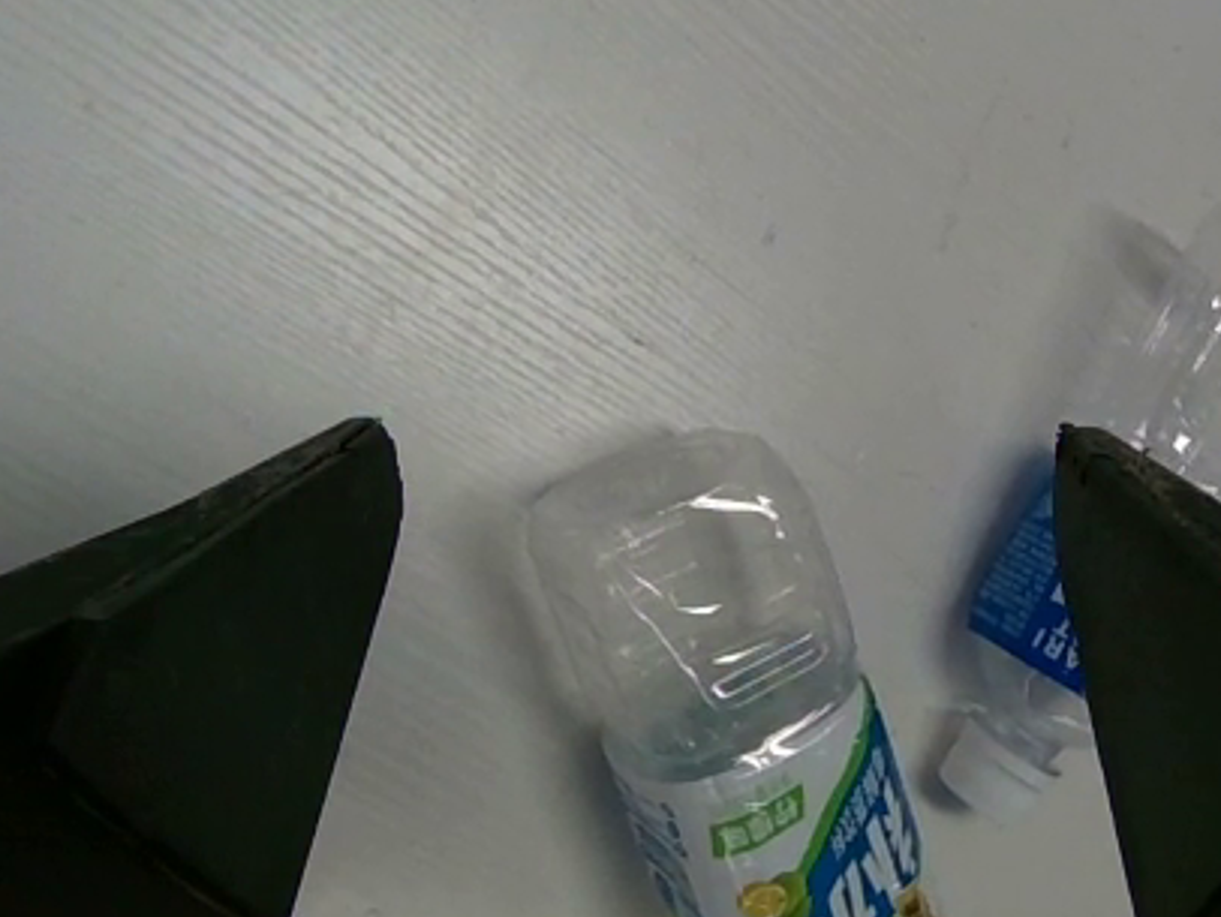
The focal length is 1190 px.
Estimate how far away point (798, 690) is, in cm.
28.4
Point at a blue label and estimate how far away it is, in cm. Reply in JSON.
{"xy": [861, 861], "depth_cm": 28.9}
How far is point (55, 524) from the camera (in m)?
0.265
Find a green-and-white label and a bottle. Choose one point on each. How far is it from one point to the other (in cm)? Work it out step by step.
Green-and-white label: pixel (780, 861), depth: about 27.9 cm
Bottle: pixel (681, 560), depth: about 27.5 cm
Gap across the image: about 7.6 cm
Depth gap = 27.9 - 27.5 = 0.4 cm
Straight-line distance = sqrt(gap across the image^2 + depth gap^2) = sqrt(7.6^2 + 0.4^2) = 7.6 cm
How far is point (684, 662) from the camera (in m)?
0.276
